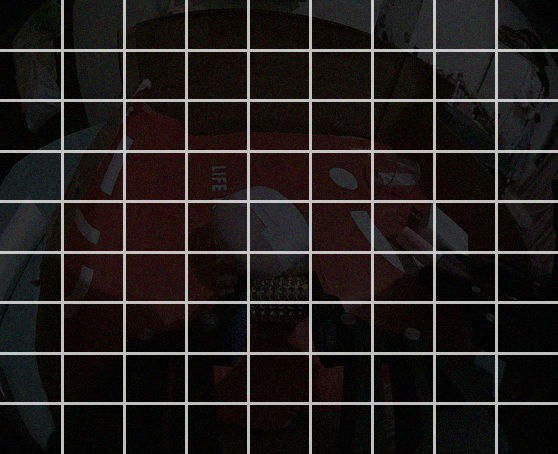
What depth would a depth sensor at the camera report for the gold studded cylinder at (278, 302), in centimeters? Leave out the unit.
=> 10.3
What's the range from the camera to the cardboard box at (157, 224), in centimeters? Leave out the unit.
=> 12.8
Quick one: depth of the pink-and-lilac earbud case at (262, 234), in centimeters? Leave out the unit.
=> 9.8
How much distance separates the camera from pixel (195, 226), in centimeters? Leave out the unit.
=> 14.4
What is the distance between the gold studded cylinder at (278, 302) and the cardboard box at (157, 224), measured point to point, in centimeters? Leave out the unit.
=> 9.3
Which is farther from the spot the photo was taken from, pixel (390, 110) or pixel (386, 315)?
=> pixel (390, 110)
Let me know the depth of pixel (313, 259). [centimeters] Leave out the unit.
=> 14.3
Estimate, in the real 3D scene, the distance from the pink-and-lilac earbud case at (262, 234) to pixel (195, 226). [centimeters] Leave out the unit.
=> 6.9
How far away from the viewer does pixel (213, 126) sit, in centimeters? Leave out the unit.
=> 20.7
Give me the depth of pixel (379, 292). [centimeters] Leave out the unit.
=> 13.5
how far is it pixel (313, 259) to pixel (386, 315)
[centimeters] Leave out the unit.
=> 6.7
